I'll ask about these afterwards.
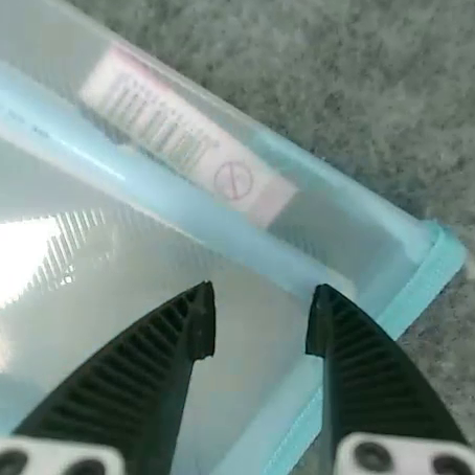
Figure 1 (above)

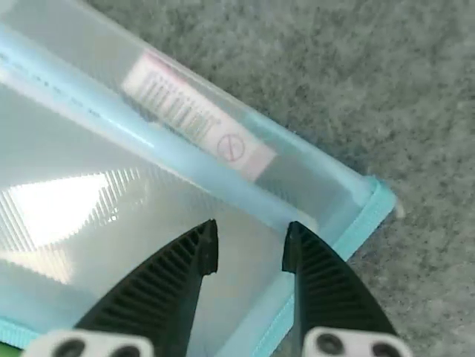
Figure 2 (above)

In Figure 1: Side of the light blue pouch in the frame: left.
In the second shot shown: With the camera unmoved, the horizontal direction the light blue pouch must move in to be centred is right.
